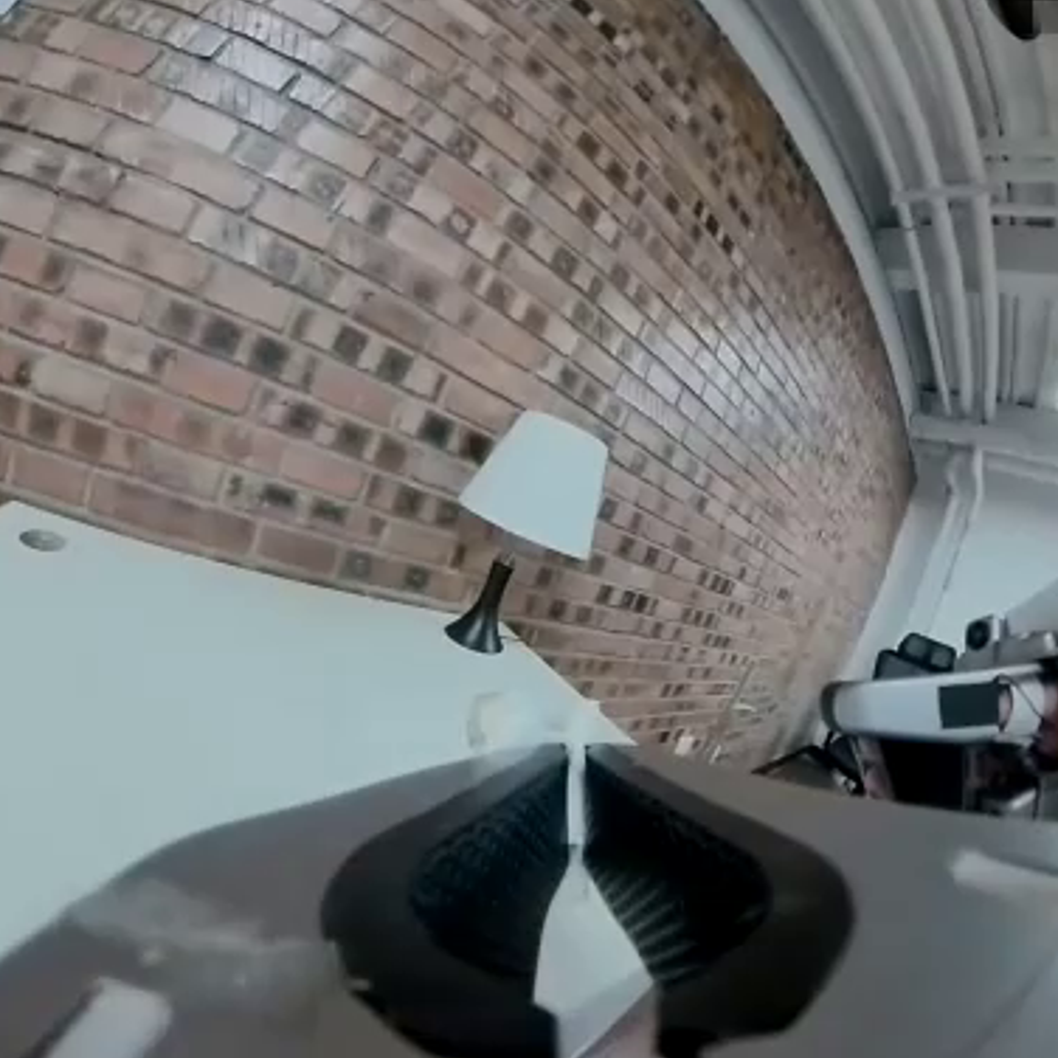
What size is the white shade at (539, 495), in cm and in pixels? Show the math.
Physical size ≈ 16.6 cm
Edges: (520, 535), (573, 429)
Apparent size = √((573 - 520)² + (535 - 429)²) = 119 px
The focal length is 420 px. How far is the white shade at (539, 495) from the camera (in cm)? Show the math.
Depth = focal length · physical size / apparent size = 420 · 16.6 / 119 = 58.6 cm
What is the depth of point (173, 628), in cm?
32.4
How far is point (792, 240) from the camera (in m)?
1.057
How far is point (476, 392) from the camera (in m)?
0.668
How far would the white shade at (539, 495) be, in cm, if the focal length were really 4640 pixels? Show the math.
Depth = focal length · physical size / apparent size = 4640 · 16.6 / 119 = 647.3 cm
